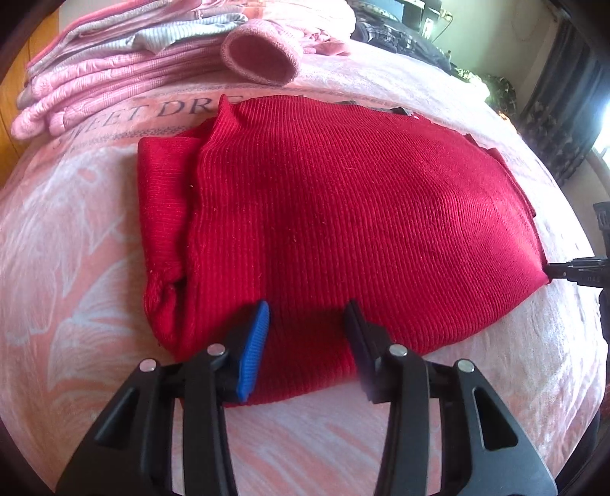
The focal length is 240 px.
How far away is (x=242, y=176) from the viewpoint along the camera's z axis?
156 millimetres

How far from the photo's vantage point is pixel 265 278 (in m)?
0.123

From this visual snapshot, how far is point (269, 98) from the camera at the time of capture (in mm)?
222

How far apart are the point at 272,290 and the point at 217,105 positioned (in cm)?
23.9

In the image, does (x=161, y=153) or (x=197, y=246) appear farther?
(x=161, y=153)

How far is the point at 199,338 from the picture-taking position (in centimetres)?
10.1

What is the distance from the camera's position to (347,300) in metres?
0.120

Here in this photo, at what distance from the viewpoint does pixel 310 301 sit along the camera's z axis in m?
0.119

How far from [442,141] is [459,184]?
0.093 m

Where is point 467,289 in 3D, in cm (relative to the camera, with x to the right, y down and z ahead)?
(11.2, 2.6, 13.3)

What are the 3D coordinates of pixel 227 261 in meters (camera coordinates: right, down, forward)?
(-0.043, 0.005, 0.124)

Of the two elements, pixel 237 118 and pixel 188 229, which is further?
pixel 237 118

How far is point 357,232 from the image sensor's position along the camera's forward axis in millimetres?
139

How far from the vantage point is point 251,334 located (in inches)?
3.42

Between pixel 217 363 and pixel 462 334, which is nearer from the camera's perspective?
pixel 217 363

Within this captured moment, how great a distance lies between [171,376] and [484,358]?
0.197 metres

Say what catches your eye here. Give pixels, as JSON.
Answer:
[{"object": "pink plush blanket", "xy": [95, 228]}]
